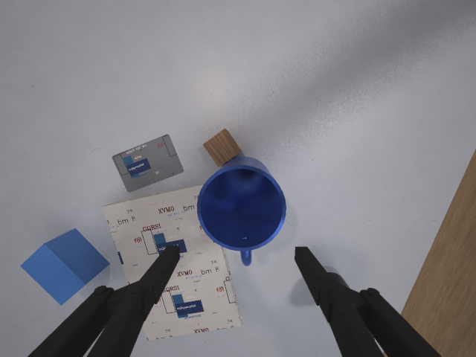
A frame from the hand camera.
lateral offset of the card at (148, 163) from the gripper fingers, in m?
left by 0.121 m
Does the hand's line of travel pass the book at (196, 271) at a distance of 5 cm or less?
nope
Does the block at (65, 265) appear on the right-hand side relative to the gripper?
nope
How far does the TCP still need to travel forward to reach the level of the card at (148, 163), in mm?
roughly 155 mm
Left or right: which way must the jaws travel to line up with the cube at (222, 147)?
left
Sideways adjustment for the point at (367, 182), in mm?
right by 169 mm
